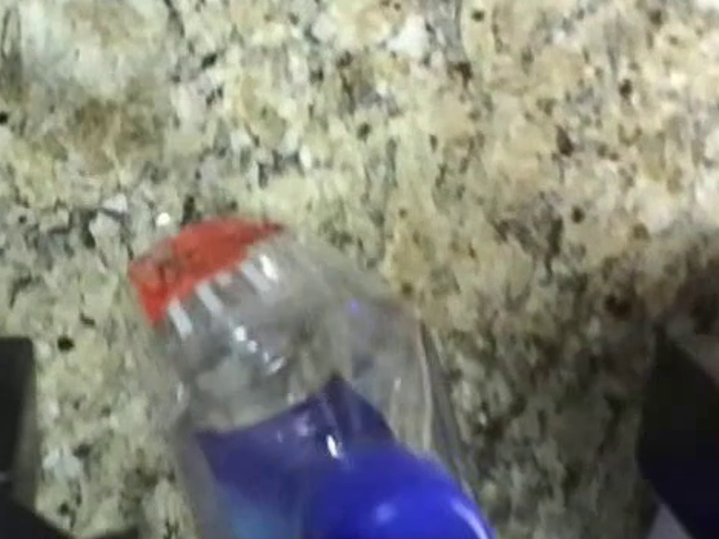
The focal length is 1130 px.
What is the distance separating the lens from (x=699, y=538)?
158 mm

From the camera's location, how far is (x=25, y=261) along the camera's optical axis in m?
0.338

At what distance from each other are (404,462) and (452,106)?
0.189 metres

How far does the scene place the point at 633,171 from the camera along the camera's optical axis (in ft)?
1.299

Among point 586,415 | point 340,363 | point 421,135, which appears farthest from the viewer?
point 586,415

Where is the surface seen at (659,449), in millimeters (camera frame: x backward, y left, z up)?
(-168, -41, -25)

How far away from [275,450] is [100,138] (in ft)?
0.489

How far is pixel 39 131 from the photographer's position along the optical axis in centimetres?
33.2

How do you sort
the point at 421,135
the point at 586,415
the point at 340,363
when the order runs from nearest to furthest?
the point at 340,363, the point at 421,135, the point at 586,415

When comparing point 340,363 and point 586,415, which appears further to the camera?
point 586,415

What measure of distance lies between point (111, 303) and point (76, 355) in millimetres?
20

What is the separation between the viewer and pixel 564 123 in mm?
385

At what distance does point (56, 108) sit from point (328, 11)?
0.292 ft

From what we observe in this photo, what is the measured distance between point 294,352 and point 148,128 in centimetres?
13.0

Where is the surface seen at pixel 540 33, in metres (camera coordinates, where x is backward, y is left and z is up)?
(-0.375, -0.055, 0.075)

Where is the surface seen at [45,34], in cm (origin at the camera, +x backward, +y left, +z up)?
(-32.6, 9.3, 7.1)

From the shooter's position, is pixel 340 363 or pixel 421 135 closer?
pixel 340 363

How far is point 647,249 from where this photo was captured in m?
0.404

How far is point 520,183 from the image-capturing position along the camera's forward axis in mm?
384

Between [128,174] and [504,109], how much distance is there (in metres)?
0.123

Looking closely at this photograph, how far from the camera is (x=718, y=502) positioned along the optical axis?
0.501ft

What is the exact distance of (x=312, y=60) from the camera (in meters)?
0.354
